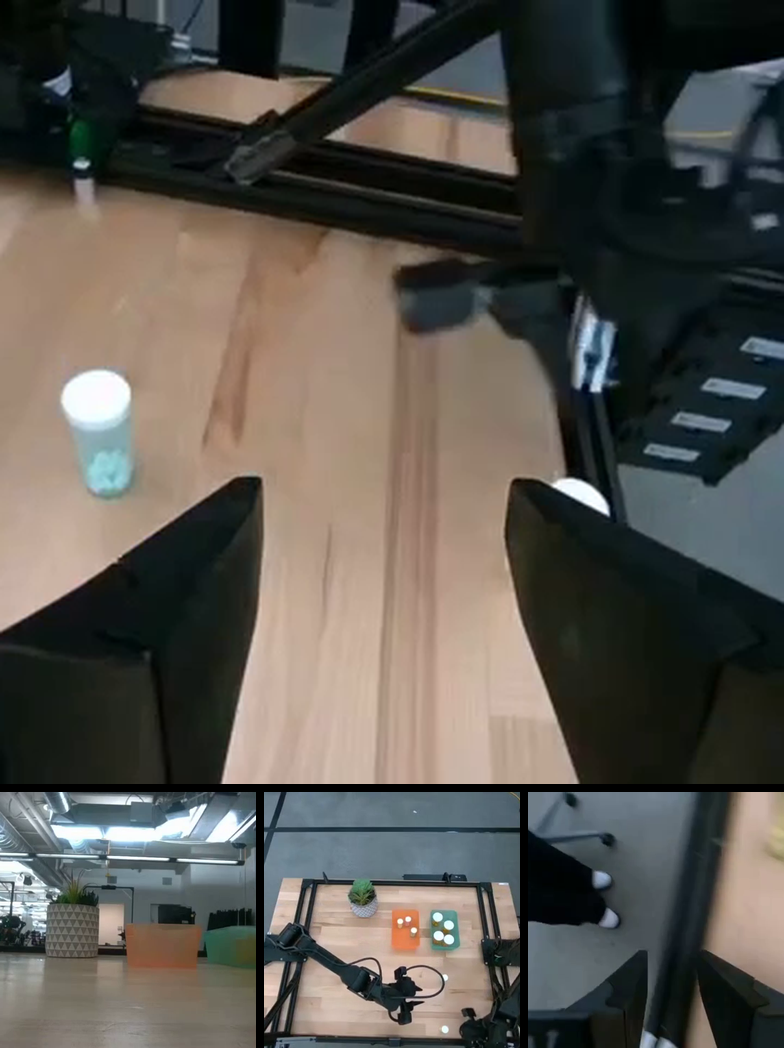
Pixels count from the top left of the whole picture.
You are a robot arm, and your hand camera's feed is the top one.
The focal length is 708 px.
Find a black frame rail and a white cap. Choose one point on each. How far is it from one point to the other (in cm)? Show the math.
Black frame rail: at (336, 177), depth ≈ 49.4 cm
White cap: at (96, 395), depth ≈ 28.2 cm
Difference across the image ≈ 18.4 cm
Depth difference = 49.4 − 28.2 = 21.2 cm
Distance = √(difference across the image² + depth difference²) = √(18.4² + 21.2²) = 28.1 cm
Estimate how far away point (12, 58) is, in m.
0.41
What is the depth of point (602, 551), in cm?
7.8
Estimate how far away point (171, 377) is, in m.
0.38
